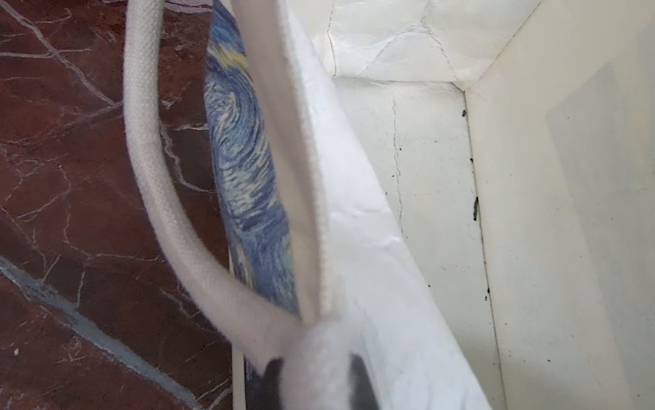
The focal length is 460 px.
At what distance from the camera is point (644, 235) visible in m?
0.228

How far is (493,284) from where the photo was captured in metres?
0.303

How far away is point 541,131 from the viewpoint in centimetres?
27.6

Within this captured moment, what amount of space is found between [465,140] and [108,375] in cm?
25.9

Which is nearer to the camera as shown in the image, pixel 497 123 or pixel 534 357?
pixel 534 357

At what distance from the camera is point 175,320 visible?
0.858 ft

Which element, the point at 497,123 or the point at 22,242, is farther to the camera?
the point at 497,123

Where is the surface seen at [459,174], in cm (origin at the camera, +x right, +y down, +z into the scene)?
(9.3, -2.2, 32.9)

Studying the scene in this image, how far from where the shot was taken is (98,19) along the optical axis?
0.308 meters

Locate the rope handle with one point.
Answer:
(143, 67)

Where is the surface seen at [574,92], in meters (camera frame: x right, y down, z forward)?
(0.135, -0.059, 0.251)

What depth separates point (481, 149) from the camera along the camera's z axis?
1.058 ft

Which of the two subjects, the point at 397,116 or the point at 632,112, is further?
the point at 397,116

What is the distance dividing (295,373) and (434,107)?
28.8 centimetres

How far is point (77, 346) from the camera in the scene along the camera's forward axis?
0.241m

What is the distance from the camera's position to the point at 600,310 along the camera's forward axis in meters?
0.248

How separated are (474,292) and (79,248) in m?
0.234
